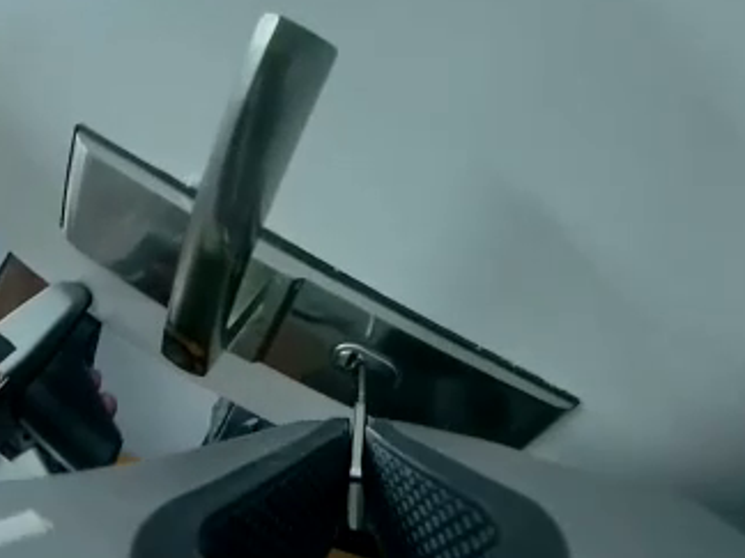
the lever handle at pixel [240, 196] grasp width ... 2.2 centimetres
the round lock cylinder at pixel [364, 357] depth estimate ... 18.1 centimetres
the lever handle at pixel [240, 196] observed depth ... 9.6 centimetres
